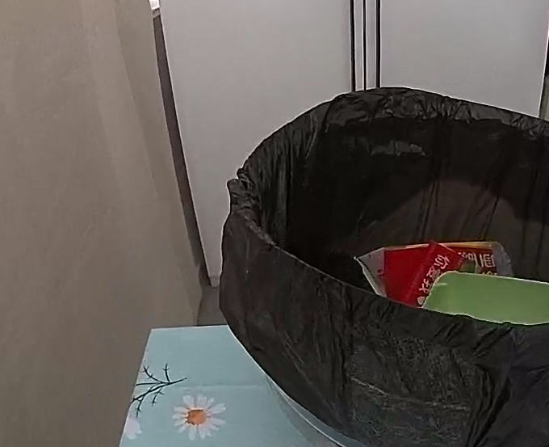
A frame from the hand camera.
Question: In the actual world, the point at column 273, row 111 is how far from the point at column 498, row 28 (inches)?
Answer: ~25.1 in

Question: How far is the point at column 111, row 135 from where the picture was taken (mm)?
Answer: It's roughly 877 mm from the lens.

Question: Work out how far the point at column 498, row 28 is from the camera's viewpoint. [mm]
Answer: About 1145 mm from the camera.

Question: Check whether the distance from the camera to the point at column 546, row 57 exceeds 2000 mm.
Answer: no

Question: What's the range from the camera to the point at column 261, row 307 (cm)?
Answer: 20.3 cm.

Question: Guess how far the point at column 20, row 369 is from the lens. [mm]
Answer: That's 525 mm.

